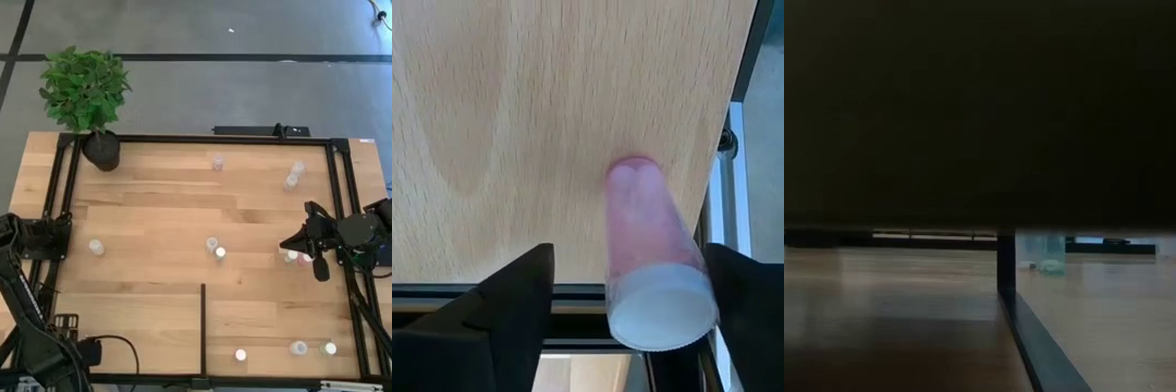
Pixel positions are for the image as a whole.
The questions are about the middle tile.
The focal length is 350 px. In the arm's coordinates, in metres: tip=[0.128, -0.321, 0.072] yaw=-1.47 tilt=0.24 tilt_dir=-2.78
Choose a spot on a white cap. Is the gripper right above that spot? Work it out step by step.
White cap: pixel (663, 308)
Going straight down, the gripper lands at: (628, 261)
Gap right in the picture ≈ 0.004 m
Gap up in the picture ≈ 0.012 m, ignoring height (the point only appears below the landing spot because of the viewpoint)
Picture right, in the arm's axes = (cos(yaw), sin(yaw)) = (cos(-1.47), sin(-1.47)) = (0.101, -0.995)
Picture up, in the arm's axes = (-sin(yaw), cos(yaw)) = (0.995, 0.101)
Move = gap right × picture right + gap up × picture up = 0.004 × (0.101, -0.995) + 0.012 × (0.995, 0.101) = (0.012, -0.003) m
Target = tip + move = (0.128, -0.321) + (0.012, -0.003) = (0.140, -0.324) m
Distance to move = √(0.012² + (-0.003)²) = 0.012 m
Lined up (within 0.02 m)? 0.012 < 0.02, so yes
